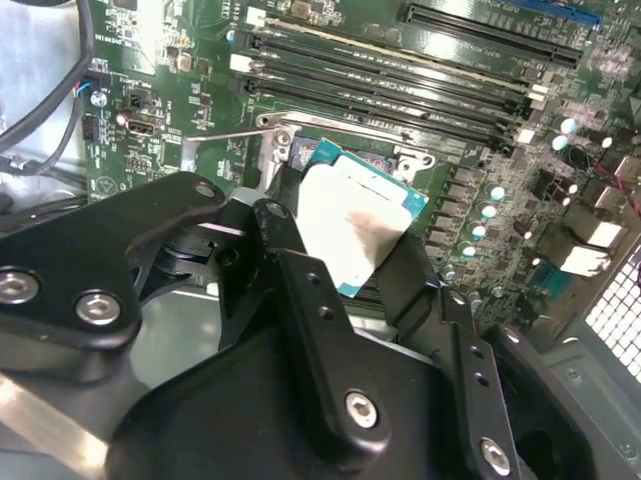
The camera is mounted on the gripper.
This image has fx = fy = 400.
From this vantage point, how far off is point x=435, y=388? Reply in plain English.
Answer: The camera is separated from point x=435, y=388 by 3.5 inches.
in the picture how much farther away the cpu at x=354, y=227 is than point x=168, y=197
Reply in plain English.
Answer: From the viewpoint, the cpu at x=354, y=227 is farther than point x=168, y=197 by approximately 2.1 inches.
Compute the depth of point x=187, y=74 in camera coordinates. Reply in plain English.
Answer: The distance between the camera and point x=187, y=74 comes out to 8.1 inches.
